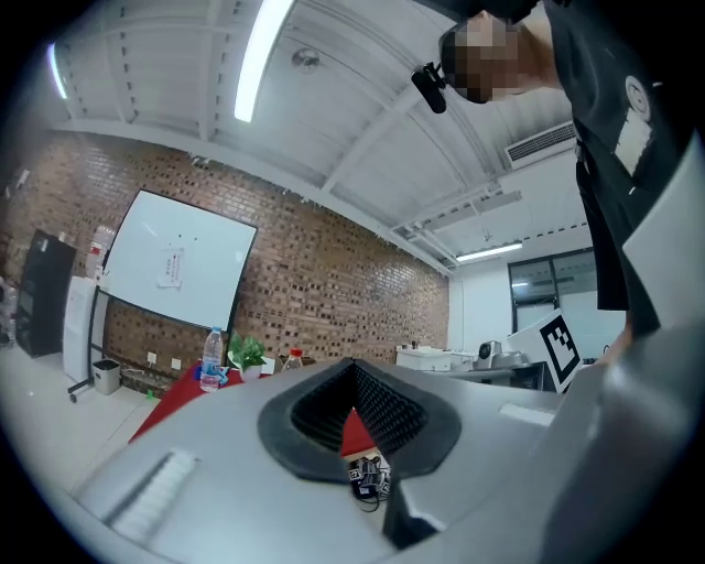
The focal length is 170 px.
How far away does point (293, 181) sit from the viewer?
1865 millimetres

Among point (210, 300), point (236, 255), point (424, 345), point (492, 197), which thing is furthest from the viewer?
point (424, 345)

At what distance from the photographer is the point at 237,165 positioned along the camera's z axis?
146.8 centimetres

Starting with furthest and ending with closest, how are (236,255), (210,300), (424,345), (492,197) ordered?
(424,345), (492,197), (236,255), (210,300)

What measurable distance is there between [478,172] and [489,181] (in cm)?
20.5

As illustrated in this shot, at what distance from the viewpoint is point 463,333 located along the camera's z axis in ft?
10.249

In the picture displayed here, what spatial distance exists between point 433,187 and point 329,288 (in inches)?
75.96

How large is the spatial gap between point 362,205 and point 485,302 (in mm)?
3180

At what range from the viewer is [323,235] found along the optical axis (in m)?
2.005

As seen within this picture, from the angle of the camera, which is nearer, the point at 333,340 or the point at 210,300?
the point at 210,300

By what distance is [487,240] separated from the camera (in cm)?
227.7

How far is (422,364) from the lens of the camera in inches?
80.52

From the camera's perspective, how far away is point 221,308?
1069mm

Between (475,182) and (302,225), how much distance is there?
229.7cm

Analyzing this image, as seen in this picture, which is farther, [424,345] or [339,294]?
[424,345]

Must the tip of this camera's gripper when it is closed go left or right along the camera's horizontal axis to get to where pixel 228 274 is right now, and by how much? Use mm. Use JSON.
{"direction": "left", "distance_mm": 984}

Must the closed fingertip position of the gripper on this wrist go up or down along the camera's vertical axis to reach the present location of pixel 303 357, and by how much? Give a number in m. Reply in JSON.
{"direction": "down", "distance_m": 0.347}

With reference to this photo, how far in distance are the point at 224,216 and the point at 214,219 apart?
0.088 m

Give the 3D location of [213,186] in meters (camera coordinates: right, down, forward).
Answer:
(-1.479, -0.988, 1.312)

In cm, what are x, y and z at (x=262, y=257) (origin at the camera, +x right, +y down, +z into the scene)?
(-92.2, -23.2, 157.1)

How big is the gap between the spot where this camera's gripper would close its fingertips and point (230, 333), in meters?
1.405

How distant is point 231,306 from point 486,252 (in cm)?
399.1

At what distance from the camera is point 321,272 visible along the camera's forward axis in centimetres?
191.7

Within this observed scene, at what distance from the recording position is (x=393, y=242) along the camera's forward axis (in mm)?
2713

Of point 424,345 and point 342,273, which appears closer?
point 342,273

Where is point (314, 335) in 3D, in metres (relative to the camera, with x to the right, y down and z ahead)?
(-0.424, 0.614, 1.753)

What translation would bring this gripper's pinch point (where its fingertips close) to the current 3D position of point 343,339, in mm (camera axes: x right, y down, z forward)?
(-127, 674, 1830)
